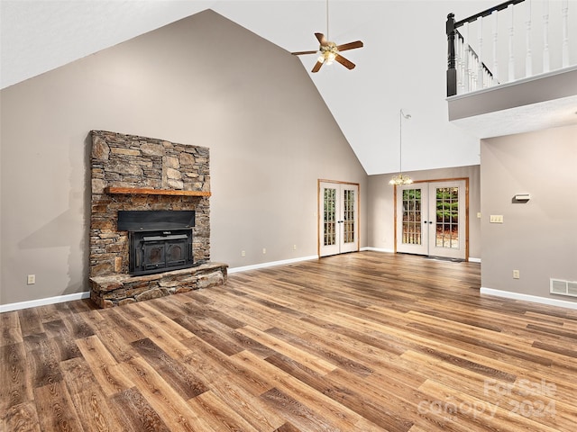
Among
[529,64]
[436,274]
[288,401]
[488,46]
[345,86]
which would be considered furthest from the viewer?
[345,86]

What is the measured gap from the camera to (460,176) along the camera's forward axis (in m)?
8.03

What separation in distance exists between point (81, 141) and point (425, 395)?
5145 mm

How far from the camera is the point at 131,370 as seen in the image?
2.45 meters

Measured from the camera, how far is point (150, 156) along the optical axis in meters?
4.99

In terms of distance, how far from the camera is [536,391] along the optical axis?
2.15 m

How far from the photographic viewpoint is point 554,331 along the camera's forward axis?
126 inches

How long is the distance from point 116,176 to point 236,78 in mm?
3201

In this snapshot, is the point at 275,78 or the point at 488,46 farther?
the point at 275,78

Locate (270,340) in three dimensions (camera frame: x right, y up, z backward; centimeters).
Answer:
(-17, -123, -301)

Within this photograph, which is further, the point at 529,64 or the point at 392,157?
the point at 392,157

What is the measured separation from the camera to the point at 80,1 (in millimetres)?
1287

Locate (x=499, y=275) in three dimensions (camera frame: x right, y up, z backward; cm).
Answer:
(317, -90, -459)

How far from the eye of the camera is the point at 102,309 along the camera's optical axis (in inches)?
156

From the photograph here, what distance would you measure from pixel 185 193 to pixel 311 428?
164 inches

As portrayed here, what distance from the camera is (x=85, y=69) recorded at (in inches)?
176

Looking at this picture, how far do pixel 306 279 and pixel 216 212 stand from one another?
2.16 meters

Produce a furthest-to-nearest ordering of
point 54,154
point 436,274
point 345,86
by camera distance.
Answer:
1. point 345,86
2. point 436,274
3. point 54,154

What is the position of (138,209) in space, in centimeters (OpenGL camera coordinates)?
(-239, 11, -485)

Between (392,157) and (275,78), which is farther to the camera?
(392,157)

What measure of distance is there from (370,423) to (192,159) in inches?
191

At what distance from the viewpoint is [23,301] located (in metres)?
4.01

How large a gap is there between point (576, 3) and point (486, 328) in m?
4.66
